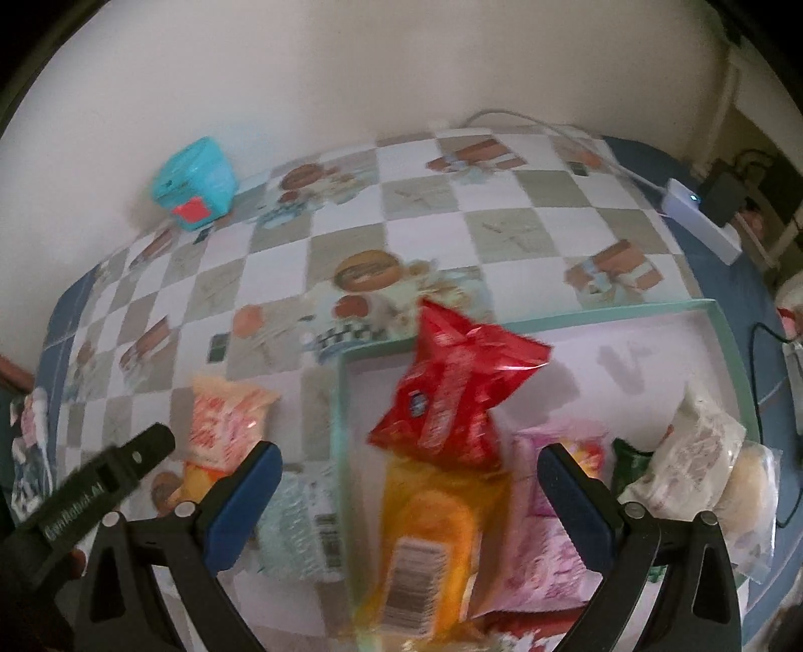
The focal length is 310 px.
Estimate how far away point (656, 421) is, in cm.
15.4
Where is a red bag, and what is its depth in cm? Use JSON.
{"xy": [466, 367], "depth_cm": 13.1}
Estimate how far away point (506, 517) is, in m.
0.126
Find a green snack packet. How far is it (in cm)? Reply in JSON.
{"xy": [631, 460], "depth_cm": 12.7}
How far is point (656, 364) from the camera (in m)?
0.168
